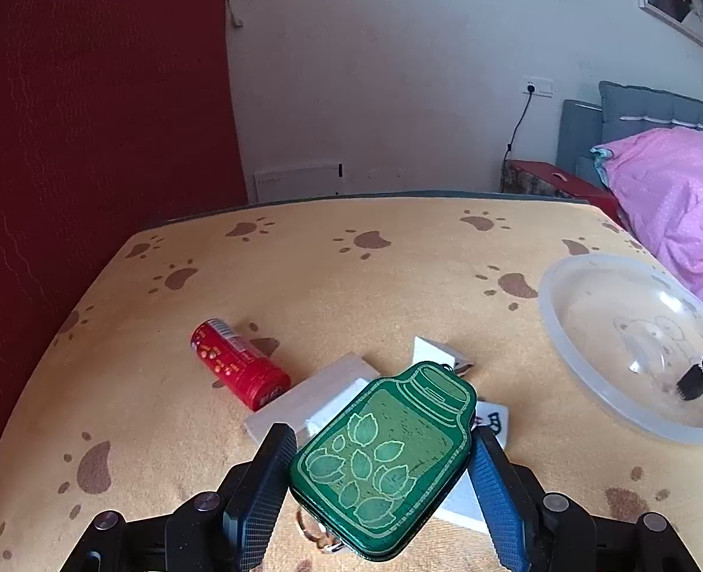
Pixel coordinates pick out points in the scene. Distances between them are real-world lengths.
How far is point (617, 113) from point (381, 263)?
165.4 cm

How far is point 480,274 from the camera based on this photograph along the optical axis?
33.7cm

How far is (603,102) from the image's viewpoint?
4.043 feet

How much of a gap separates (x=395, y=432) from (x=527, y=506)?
46 mm

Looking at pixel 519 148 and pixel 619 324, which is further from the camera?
pixel 519 148

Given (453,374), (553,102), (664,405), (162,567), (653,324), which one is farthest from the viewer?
(553,102)

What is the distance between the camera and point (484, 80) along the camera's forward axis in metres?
1.38

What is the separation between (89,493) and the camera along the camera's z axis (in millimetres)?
168

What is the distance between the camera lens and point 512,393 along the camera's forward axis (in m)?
0.22

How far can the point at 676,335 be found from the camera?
249 mm

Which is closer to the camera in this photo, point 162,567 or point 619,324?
point 162,567

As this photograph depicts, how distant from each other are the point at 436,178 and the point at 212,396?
5.214 feet

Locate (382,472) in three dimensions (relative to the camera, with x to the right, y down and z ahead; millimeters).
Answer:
(8, 52, 91)

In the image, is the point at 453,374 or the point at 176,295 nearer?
the point at 453,374

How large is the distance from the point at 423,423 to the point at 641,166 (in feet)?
5.22

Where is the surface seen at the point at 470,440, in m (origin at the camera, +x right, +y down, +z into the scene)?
(0.036, 0.046, 0.098)

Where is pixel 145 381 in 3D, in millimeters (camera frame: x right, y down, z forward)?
(-169, 71, 252)

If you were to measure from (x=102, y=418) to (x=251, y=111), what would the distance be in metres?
1.51

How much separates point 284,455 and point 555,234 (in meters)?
0.44

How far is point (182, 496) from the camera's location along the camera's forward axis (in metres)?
0.17

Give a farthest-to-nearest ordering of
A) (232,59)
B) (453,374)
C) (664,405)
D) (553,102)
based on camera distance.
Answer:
(553,102), (232,59), (664,405), (453,374)

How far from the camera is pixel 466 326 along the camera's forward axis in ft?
0.91

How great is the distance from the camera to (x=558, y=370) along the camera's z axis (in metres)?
0.23
